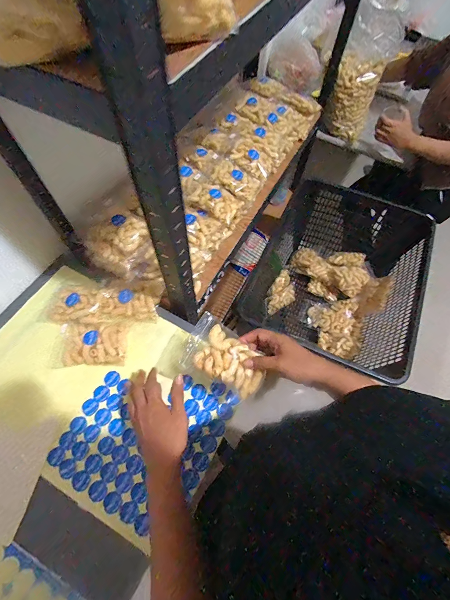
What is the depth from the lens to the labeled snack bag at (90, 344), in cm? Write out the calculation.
Edge pixels: (61, 345), (127, 344)
Physical span across the view ~ 12.3 cm
Apparent span = sqrt((127 - 61)**2 + (345 - 344)**2) = 66 px
Focal length ~ 290 px
Distance = focal length * physical span / apparent span = 290 * 12.3 / 66 = 54.0 cm
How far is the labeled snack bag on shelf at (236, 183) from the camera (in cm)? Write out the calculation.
Edge pixels: (214, 165), (256, 195)
Physical span across the view ~ 12.6 cm
Apparent span = sqrt((256 - 214)**2 + (195 - 165)**2) = 52 px
Distance = focal length * physical span / apparent span = 290 * 12.6 / 52 = 70.3 cm
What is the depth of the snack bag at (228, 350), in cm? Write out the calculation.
Edge pixels: (189, 337), (264, 380)
Physical span across the view ~ 13.8 cm
Apparent span = sqrt((264 - 189)**2 + (380 - 337)**2) = 86 px
Distance = focal length * physical span / apparent span = 290 * 13.8 / 86 = 46.5 cm
